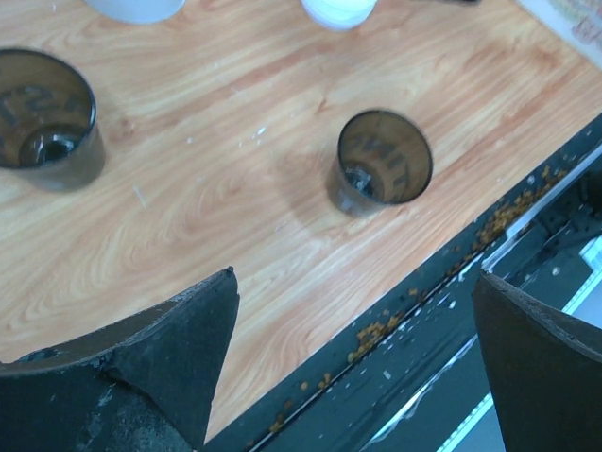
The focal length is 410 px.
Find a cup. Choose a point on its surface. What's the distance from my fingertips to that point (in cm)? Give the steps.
Where the fingertips would meet: pixel (355, 279), depth ~ 14.9 cm
Cup: pixel (25, 130), depth ~ 33.4 cm
Forward = object depth - fingertip depth = 33.4 - 14.9 = 18.5 cm
Right of the fingertips ~ -27.4 cm
Down from the fingertips ~ -10.1 cm
Distance = sqrt(forward**2 + right**2 + down**2) = sqrt(18.5**2 + (-27.4)**2 + (-10.1)**2) = 34.6 cm
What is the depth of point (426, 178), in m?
0.36
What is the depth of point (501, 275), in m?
0.48
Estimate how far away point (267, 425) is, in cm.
37.1
